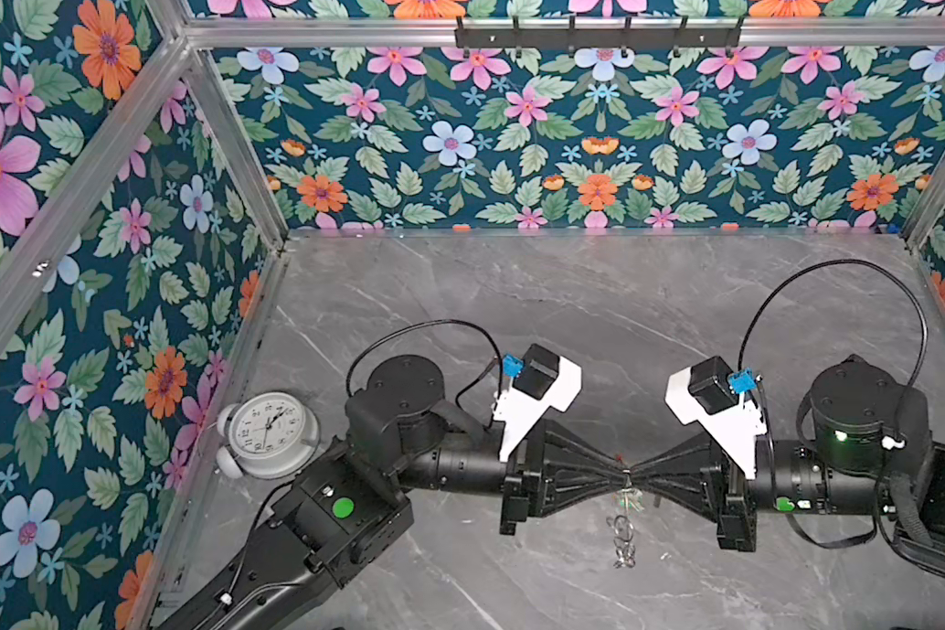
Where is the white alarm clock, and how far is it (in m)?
(266, 434), 0.928 m
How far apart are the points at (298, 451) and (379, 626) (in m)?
0.26
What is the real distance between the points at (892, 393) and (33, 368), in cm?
83.7
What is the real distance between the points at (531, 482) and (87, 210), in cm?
59.8
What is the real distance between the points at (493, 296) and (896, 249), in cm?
73.4
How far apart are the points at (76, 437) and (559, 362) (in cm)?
63.7
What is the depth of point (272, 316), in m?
1.13
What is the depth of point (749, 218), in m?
1.25
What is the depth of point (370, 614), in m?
0.83
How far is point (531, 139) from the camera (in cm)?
112.0
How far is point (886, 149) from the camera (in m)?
1.14
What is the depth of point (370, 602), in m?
0.84
